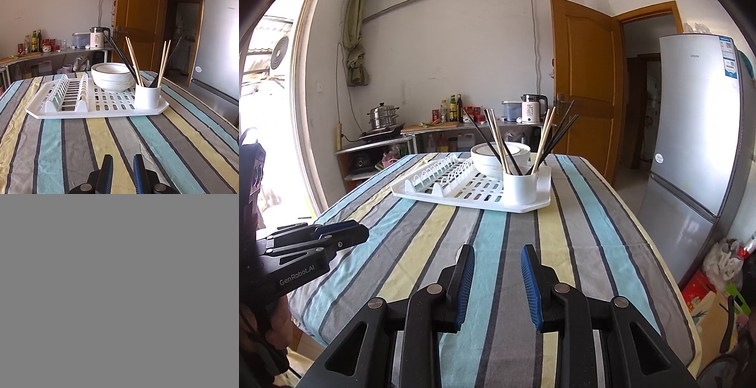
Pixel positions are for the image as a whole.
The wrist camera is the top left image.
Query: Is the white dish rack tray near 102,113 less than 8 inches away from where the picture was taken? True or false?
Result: False.
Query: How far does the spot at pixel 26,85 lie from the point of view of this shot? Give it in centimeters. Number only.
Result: 55.6
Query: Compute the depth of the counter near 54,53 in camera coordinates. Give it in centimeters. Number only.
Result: 127.4
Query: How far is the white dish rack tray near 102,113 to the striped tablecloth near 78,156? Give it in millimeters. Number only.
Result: 142
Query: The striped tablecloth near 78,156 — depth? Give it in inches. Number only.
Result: 9.5
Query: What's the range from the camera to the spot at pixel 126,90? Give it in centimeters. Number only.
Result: 52.9
